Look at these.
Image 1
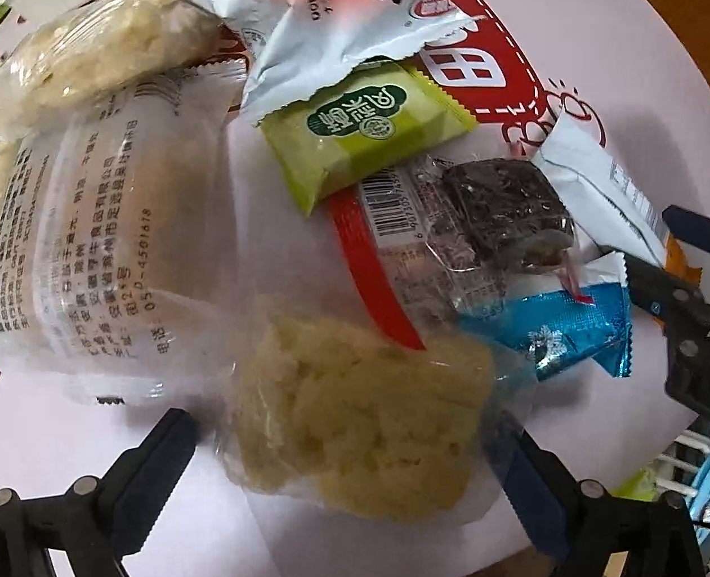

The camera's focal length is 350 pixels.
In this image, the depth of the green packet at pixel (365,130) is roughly 104 millimetres.
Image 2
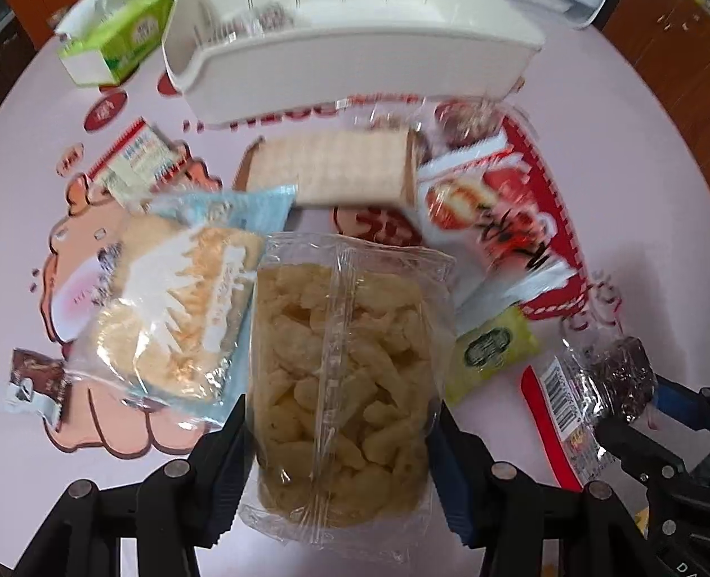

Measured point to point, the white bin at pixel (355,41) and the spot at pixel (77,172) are 267 millimetres apart.
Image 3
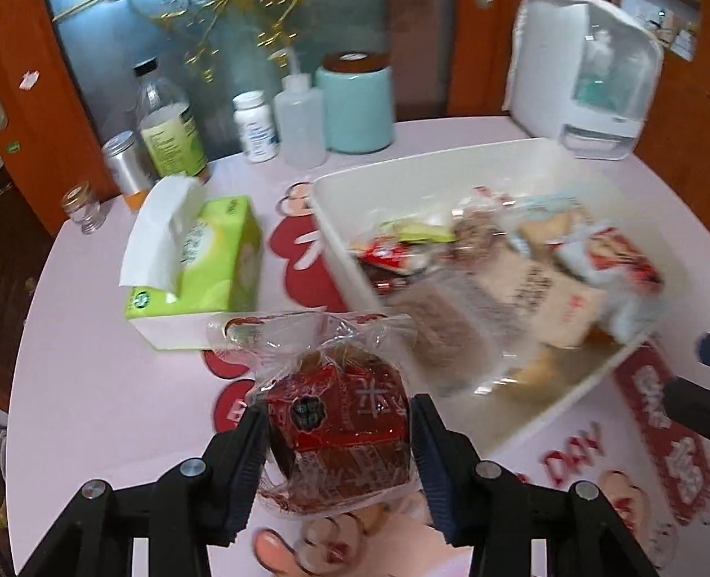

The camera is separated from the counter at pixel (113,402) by 245 millimetres.
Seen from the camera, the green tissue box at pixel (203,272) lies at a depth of 241 millimetres.
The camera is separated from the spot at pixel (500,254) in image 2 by 171 millimetres.
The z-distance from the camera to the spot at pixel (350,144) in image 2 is 205 millimetres.
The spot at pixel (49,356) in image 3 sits 271 millimetres from the camera.
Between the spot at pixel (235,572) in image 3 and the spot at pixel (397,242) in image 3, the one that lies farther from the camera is the spot at pixel (397,242) in image 3.
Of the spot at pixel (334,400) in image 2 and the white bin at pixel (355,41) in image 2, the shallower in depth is the spot at pixel (334,400) in image 2.
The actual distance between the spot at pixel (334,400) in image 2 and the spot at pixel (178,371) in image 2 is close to 123 millimetres.
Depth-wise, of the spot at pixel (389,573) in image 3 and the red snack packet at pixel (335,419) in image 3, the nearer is the red snack packet at pixel (335,419) in image 3.
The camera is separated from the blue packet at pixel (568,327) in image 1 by 97 millimetres.
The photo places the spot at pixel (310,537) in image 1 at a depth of 102 millimetres.
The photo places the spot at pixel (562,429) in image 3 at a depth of 229 millimetres.
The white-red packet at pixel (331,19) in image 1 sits 82 millimetres from the camera.
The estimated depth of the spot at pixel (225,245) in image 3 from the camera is 260 millimetres.
